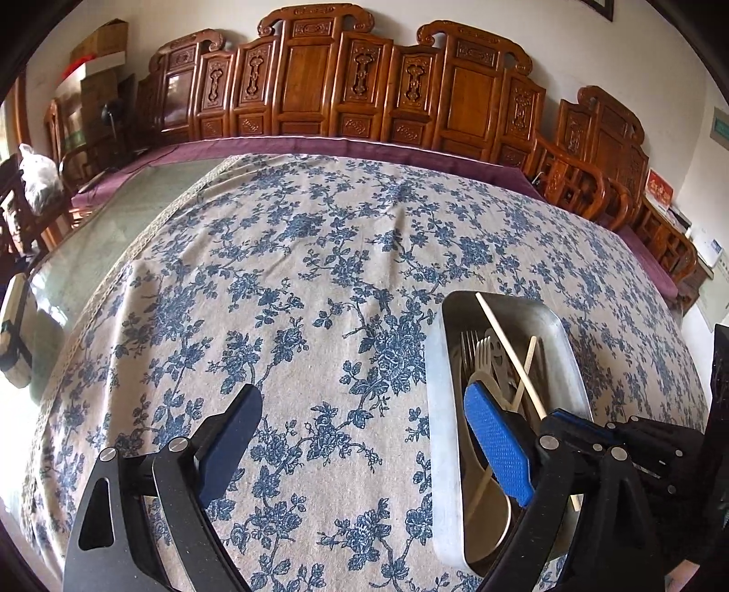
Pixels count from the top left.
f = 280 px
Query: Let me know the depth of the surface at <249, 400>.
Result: Close to 3.9 inches.
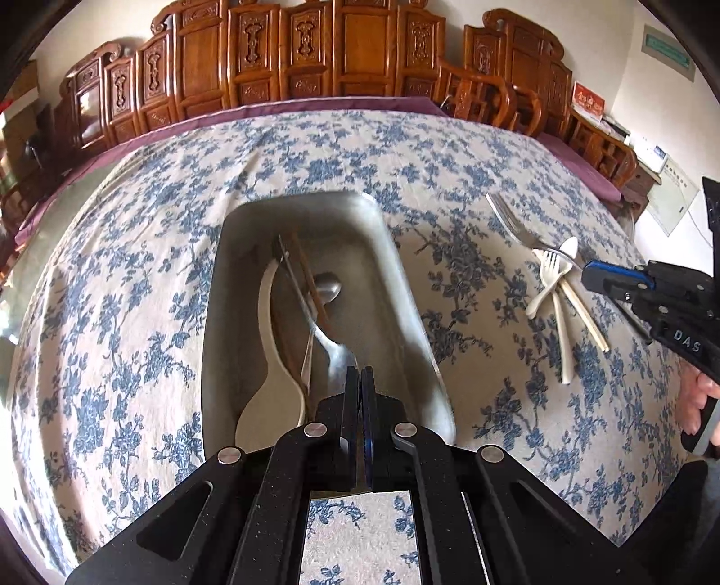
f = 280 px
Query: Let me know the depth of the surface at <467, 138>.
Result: Close to 17.8 inches.
